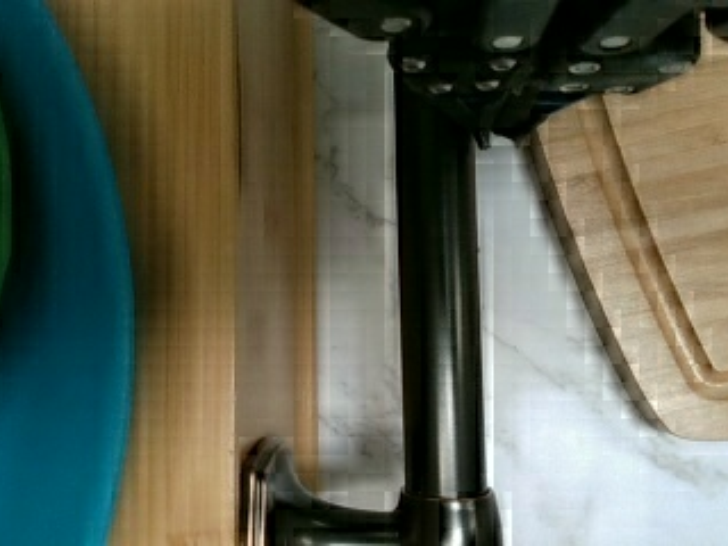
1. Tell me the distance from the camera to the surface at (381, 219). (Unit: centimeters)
about 25.6 centimeters
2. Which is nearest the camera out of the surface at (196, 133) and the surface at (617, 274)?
the surface at (196, 133)
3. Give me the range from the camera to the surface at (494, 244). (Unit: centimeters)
about 25.4 centimeters
